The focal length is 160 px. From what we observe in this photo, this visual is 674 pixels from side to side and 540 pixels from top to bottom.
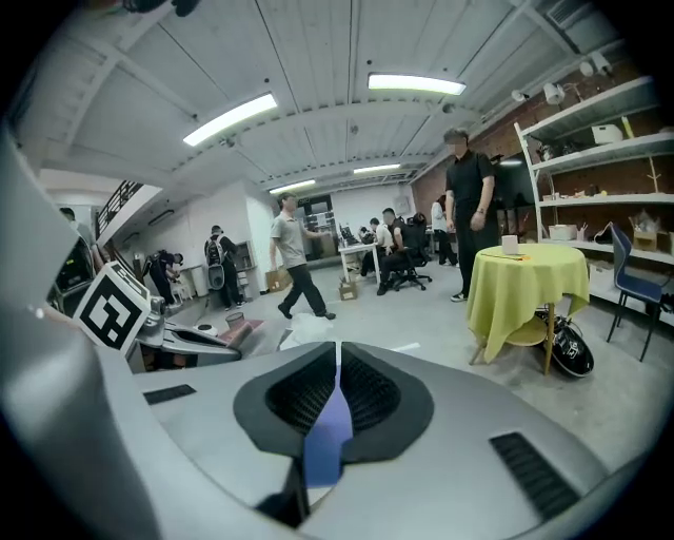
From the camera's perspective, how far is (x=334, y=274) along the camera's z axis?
155.47 inches

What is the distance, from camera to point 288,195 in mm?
1732

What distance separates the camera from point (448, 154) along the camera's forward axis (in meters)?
2.81

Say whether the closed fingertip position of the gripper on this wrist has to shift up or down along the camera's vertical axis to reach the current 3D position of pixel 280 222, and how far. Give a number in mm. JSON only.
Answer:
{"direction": "up", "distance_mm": 511}

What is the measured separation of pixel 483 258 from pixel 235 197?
4263 mm

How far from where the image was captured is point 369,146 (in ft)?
10.06

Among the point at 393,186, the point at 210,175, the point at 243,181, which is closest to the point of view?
the point at 210,175

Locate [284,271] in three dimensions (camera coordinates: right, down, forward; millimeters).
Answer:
(-1352, 190, 3818)

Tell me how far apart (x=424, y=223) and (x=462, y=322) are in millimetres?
1441

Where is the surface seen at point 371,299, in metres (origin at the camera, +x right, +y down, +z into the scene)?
(0.446, 0.495, 2.196)

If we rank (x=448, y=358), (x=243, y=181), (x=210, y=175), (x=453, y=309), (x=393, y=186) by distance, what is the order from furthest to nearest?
(x=393, y=186)
(x=243, y=181)
(x=210, y=175)
(x=453, y=309)
(x=448, y=358)

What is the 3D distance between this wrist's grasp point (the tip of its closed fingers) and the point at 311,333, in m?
0.31

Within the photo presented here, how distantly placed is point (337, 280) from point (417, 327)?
2302 mm

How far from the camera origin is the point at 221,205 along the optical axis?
3.14 meters

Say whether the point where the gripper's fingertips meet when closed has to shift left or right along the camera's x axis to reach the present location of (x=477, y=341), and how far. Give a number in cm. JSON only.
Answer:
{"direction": "right", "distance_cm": 101.6}

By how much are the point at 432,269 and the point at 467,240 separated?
168.0cm

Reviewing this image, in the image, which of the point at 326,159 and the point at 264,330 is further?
the point at 326,159

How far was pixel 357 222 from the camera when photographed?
4912 millimetres

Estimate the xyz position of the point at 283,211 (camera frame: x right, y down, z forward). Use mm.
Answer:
(-649, -610, 1753)

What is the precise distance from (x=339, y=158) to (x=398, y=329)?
12.627ft

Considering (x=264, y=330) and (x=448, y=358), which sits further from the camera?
(x=448, y=358)

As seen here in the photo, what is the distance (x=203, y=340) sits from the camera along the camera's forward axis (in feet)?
0.58

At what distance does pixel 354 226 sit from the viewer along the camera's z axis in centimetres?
491.9

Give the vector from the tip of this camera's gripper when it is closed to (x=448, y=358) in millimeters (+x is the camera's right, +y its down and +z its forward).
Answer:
(768, 608, 792)

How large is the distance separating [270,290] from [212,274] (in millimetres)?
1308

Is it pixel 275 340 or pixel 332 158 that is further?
pixel 332 158

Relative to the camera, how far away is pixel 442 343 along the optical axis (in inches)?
41.27
